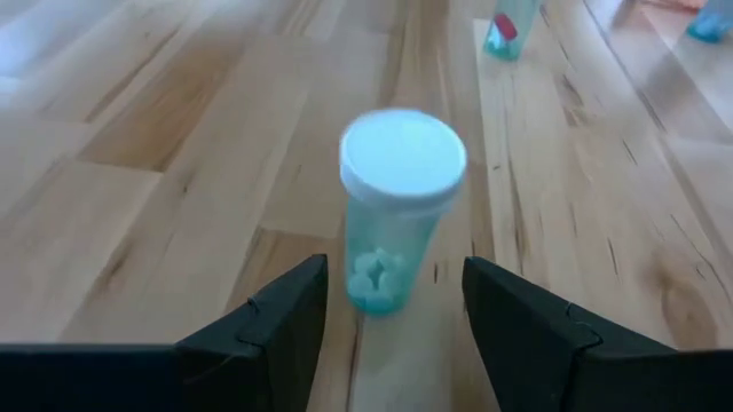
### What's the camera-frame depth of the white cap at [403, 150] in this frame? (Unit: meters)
0.076 meters

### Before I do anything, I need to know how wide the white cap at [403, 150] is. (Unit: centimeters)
2.6 centimeters

